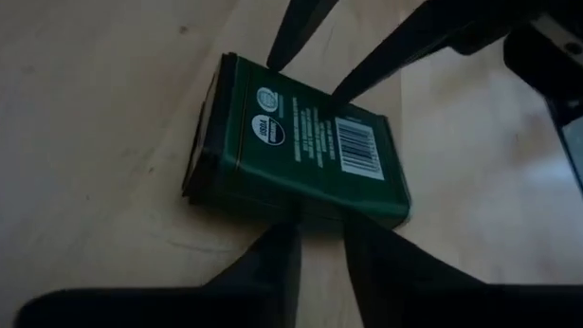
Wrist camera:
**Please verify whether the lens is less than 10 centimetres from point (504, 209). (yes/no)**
No.

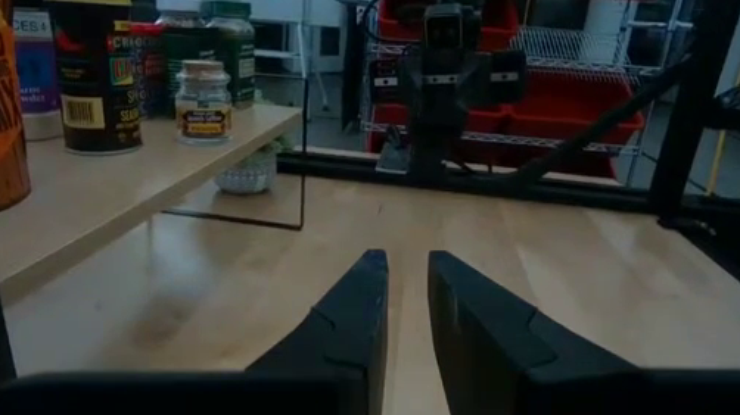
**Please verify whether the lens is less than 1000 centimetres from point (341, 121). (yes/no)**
Yes.

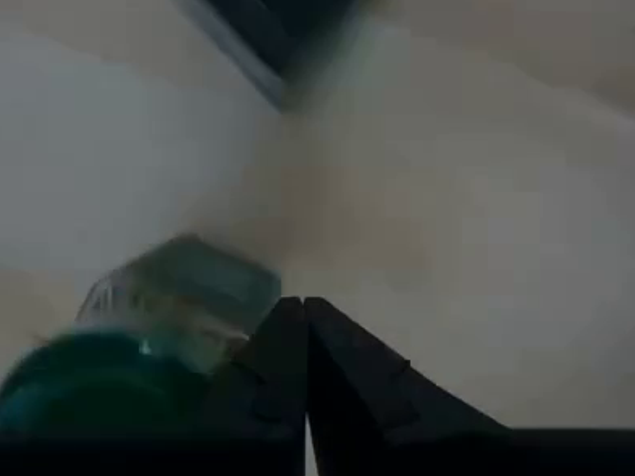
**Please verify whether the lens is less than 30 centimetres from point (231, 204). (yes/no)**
Yes.

